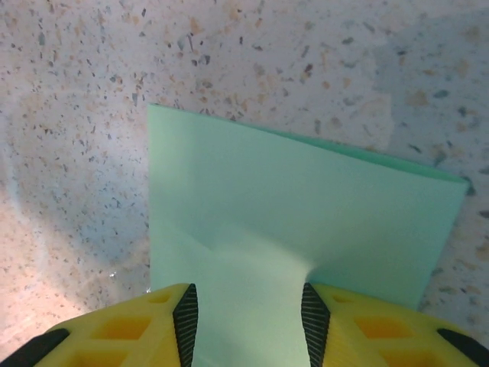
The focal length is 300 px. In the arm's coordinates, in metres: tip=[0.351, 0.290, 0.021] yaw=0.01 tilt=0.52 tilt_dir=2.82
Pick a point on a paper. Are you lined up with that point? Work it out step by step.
Paper: pixel (306, 191)
Where the gripper would land: (263, 280)
Offset right in the picture ≈ 0.013 m
Offset up in the picture ≈ 0.035 m
Picture right, in the arm's axes = (cos(yaw), sin(yaw)) = (cos(0.01), sin(0.01)) = (1.000, 0.010)
Picture up, in the arm's axes = (-sin(yaw), cos(yaw)) = (-0.010, 1.000)
Move = offset right · picture right + offset up · picture up = 0.013 · (1.000, 0.010) + 0.035 · (-0.010, 1.000) = (0.013, 0.035) m
Goal = tip + move = (0.351, 0.290) + (0.013, 0.035) = (0.364, 0.325) m
Length of the move = √(0.013² + 0.035²) = 0.037 m
Lined up (within 0.02 m)? 0.037 ≥ 0.02, so no
